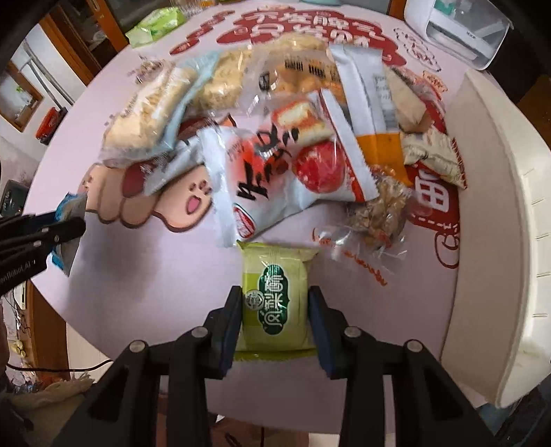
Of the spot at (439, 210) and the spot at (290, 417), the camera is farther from the spot at (439, 210).
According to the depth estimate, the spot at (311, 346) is 3.9 inches from the camera.
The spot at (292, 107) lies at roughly 5.1 inches from the camera.
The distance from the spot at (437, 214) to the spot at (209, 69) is 10.9 inches.
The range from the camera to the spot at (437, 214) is 6.3 inches.
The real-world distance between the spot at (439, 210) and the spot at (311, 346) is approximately 6.9 inches.
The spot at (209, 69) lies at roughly 7.1 inches from the camera.
